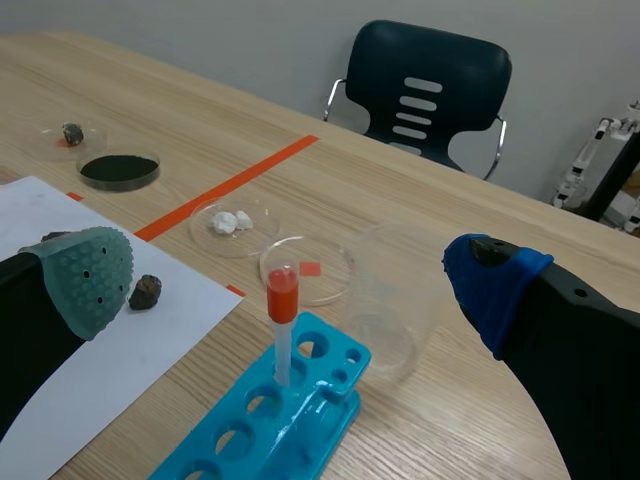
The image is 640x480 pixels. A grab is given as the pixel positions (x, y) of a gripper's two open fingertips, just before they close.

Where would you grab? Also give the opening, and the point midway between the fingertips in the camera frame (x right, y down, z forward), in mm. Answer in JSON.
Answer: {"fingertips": [[213, 245], [250, 211]], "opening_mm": 69, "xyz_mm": [-96, -11, 403]}

